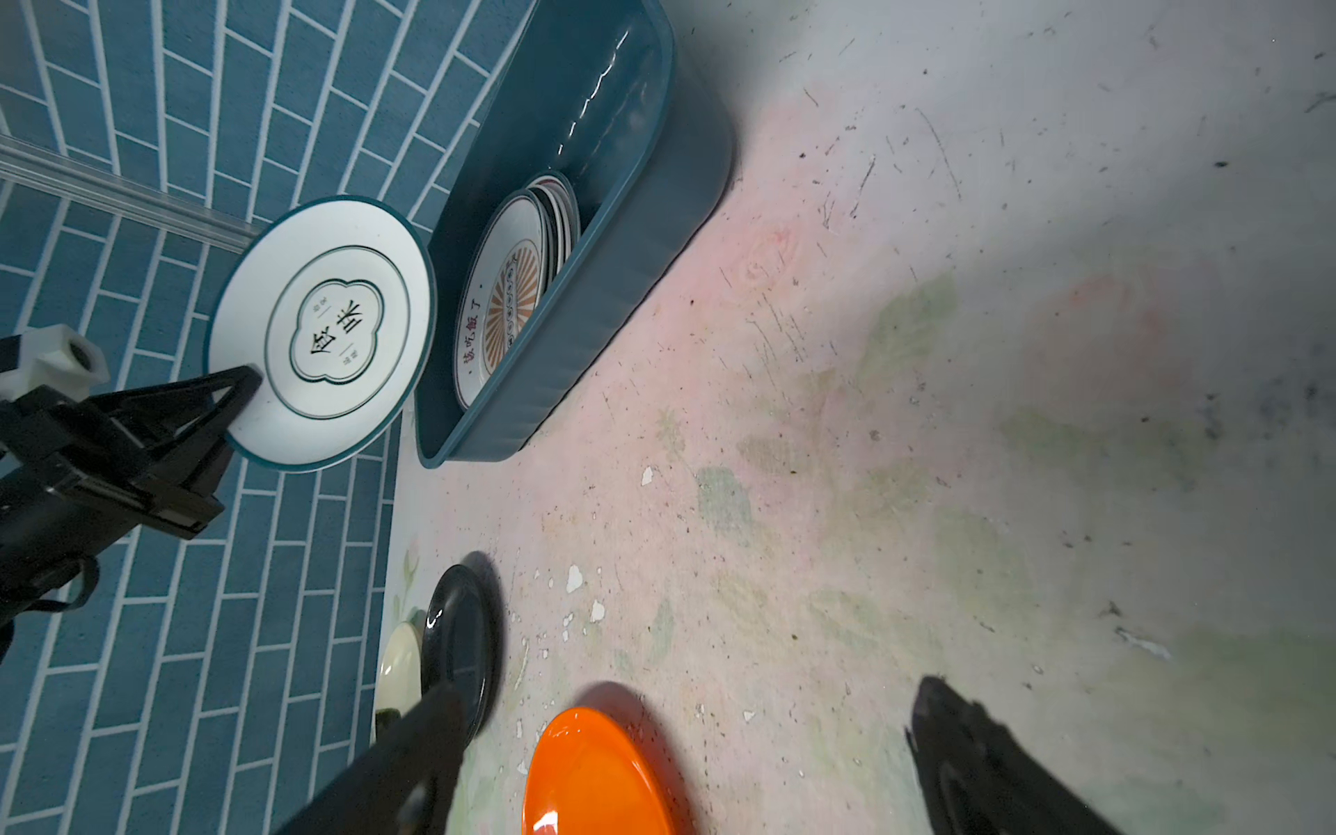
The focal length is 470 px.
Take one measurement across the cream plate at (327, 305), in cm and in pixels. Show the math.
Actual size ≈ 17.7 cm
Opposite edges: (255, 459), (386, 209)
Size in pixels = √((386 − 255)² + (459 − 209)²) = 282 px
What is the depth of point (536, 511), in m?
0.40
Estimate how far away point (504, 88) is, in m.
0.40
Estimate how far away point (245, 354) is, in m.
0.32
